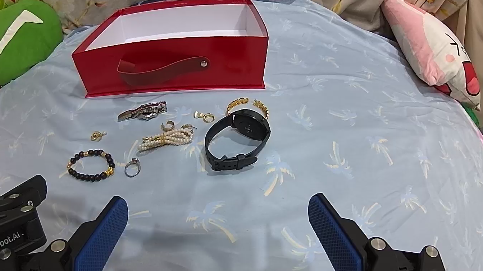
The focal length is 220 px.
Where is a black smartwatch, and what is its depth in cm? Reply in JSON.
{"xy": [248, 122], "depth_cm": 26.6}
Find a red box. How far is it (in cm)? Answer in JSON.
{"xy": [204, 43], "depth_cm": 30.3}
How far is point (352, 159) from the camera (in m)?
0.259
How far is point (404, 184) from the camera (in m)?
0.225
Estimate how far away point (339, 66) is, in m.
0.424
